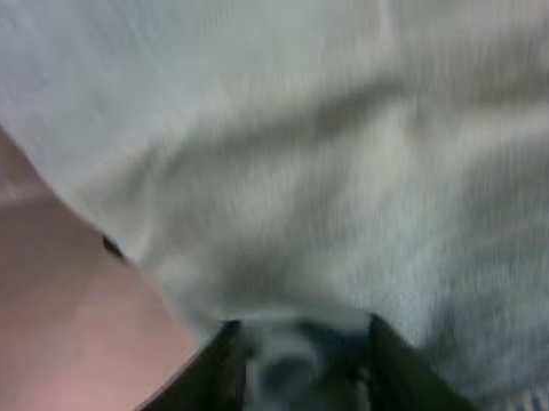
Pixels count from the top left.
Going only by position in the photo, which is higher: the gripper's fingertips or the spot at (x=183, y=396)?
The gripper's fingertips
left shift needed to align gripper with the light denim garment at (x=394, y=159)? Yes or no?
No
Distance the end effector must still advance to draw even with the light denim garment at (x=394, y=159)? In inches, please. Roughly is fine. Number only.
4
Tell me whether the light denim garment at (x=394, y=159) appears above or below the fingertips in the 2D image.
Above
